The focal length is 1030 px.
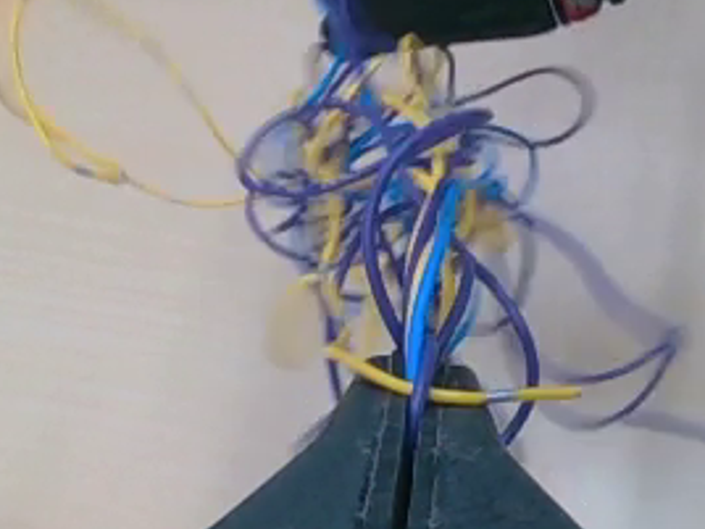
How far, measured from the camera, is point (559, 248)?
0.402 metres

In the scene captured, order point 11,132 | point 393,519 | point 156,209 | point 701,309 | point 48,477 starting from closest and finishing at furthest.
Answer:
point 393,519
point 701,309
point 48,477
point 156,209
point 11,132

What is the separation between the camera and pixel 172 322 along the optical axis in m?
0.425

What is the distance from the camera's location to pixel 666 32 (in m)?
0.445

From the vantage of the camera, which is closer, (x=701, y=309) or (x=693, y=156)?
(x=701, y=309)

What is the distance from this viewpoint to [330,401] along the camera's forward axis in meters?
0.391

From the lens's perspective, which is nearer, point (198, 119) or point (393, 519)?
point (393, 519)

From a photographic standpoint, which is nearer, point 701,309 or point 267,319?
point 701,309

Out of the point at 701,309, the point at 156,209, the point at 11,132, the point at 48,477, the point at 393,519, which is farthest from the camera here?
the point at 11,132

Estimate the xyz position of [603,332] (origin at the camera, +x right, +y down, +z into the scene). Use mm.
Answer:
(94, 26, 379)

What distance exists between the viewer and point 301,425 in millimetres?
388

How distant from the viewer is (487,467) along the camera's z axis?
3.97 inches

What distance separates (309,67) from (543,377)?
19.2 cm

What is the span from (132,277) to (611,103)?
215mm

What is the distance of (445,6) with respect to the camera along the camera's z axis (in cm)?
27.0

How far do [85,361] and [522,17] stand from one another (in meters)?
0.244

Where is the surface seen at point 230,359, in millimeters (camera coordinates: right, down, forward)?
(-47, 37, 410)

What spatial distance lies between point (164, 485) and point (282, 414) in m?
0.050

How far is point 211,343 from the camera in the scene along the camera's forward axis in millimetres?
416

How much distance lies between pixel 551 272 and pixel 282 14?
0.643ft

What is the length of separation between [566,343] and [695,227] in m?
0.071

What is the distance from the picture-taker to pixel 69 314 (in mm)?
438

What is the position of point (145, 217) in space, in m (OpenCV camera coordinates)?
(-0.088, -0.020, 0.456)
